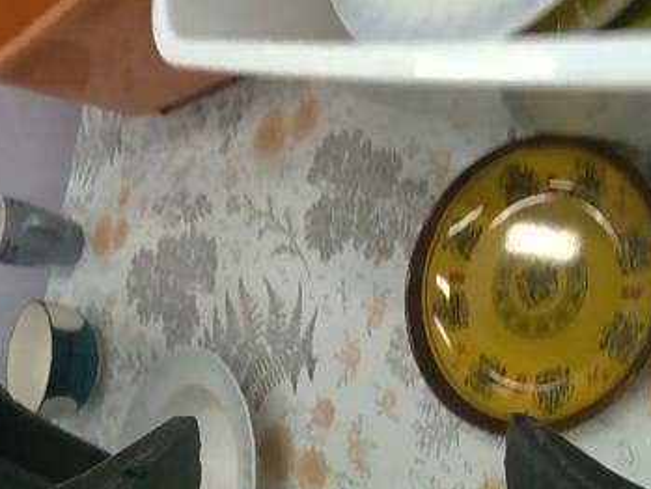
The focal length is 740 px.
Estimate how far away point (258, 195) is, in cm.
56.0
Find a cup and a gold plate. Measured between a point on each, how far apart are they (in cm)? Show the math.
Cup: pixel (19, 232), depth ≈ 72.0 cm
Gold plate: pixel (538, 275), depth ≈ 37.0 cm
Difference in the image plane ≈ 43.2 cm
Depth difference = 72.0 - 37.0 = 35.0 cm
Straight-line distance = sqrt(difference in the image plane^2 + depth difference^2) = sqrt(43.2^2 + 35.0^2) = 55.6 cm
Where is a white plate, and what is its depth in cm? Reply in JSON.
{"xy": [191, 383], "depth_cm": 54.8}
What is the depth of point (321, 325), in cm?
49.2
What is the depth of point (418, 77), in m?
0.216
